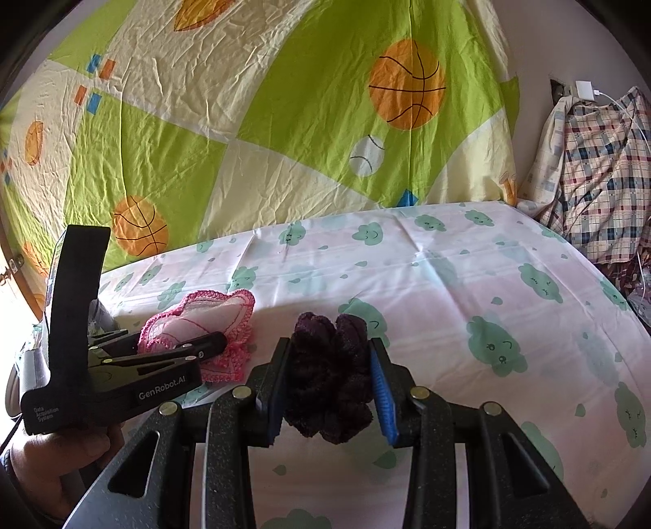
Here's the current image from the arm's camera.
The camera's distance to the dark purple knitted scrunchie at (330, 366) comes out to 0.105 meters.
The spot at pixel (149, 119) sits 0.264 meters from the camera.
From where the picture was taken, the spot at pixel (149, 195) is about 0.348 meters away.
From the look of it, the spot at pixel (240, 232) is 0.422 meters from the camera.
